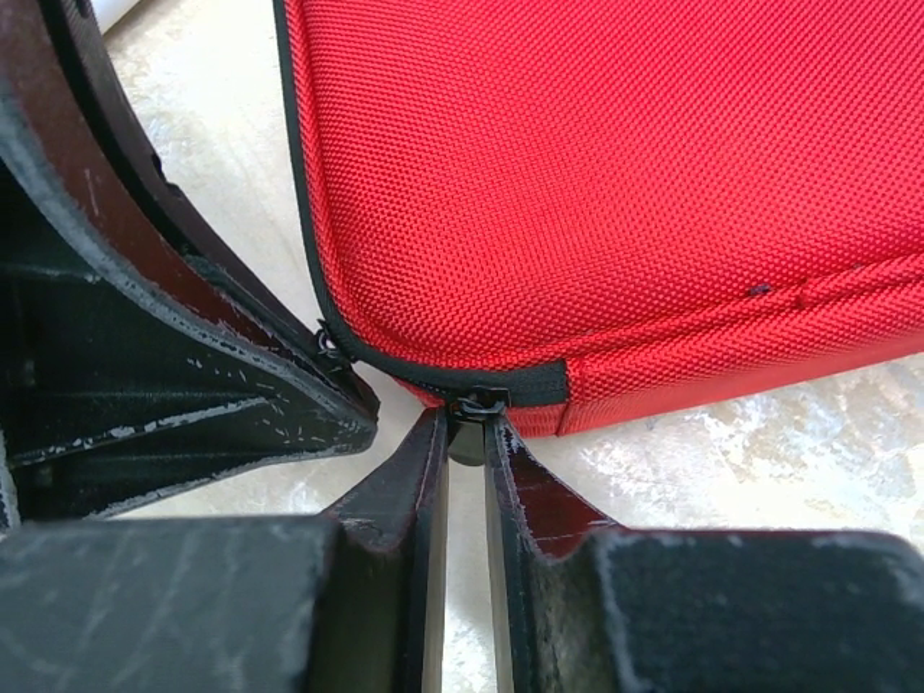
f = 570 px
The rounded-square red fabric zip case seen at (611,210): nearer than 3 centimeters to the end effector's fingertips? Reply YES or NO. NO.
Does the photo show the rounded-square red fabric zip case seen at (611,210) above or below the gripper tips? Above.
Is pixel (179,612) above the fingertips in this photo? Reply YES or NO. NO.
